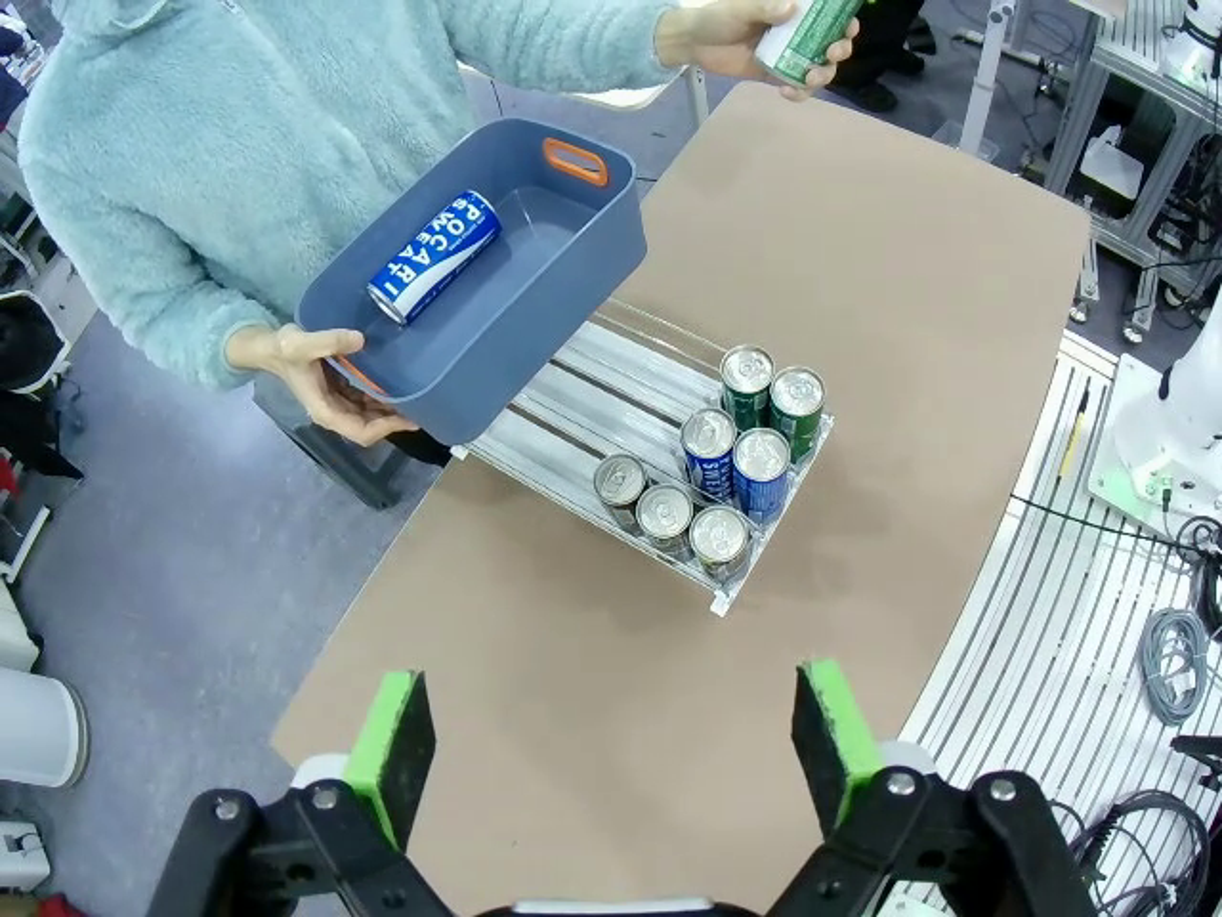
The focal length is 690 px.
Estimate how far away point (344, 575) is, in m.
1.783
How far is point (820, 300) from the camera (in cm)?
80.7
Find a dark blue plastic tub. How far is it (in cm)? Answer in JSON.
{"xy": [562, 191], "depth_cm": 65.2}
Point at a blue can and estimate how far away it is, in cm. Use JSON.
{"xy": [434, 256], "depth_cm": 60.9}
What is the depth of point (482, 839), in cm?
64.9
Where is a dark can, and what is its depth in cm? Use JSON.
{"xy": [707, 438], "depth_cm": 61.7}
